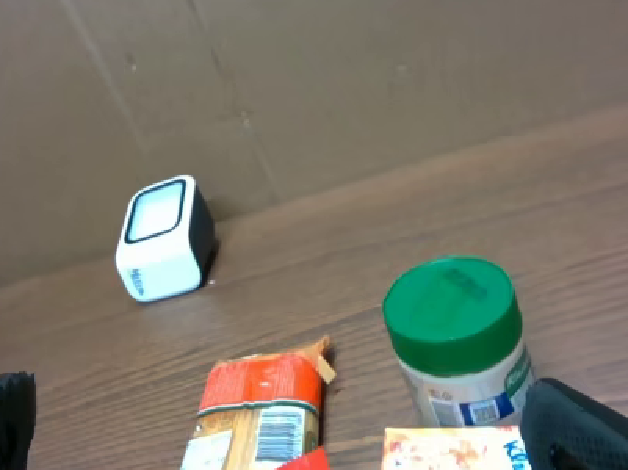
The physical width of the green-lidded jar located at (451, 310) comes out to 2.4 inches.
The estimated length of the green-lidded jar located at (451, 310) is 3.4 inches.
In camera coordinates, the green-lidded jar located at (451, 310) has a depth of 9.7 inches.
